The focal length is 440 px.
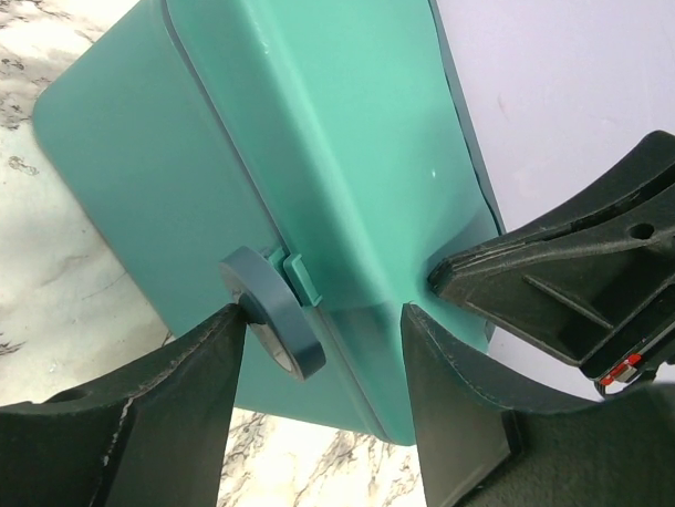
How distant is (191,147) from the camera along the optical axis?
0.155 metres

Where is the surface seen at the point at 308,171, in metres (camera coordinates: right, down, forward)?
(-0.009, -0.027, 0.141)

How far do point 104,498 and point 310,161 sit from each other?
0.340 feet

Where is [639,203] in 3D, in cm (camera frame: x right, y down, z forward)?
(12.8, -2.1, 18.1)

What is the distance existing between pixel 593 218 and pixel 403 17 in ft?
0.394

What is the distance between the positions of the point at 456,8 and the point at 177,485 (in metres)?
0.670

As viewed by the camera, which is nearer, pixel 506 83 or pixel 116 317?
pixel 116 317

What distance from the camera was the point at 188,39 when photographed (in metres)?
0.130

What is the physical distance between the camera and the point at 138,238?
20.9cm

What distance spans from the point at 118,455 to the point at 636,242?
18.3 centimetres

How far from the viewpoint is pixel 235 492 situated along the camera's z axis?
276mm

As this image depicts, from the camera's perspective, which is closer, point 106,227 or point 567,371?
point 106,227

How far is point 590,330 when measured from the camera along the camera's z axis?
0.609ft

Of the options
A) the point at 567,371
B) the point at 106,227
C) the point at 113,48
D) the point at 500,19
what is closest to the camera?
the point at 113,48

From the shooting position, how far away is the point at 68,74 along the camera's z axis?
7.15 inches

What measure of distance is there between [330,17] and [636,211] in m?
0.140

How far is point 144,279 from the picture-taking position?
22.8cm

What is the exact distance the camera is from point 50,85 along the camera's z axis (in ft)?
0.644

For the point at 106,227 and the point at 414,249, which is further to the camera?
the point at 106,227

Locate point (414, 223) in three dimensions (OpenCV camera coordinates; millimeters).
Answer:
(32, -13, 179)

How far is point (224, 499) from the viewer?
0.881 feet

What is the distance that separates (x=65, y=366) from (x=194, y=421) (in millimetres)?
151

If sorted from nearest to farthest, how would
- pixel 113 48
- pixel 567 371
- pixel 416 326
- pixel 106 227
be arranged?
pixel 416 326
pixel 113 48
pixel 106 227
pixel 567 371
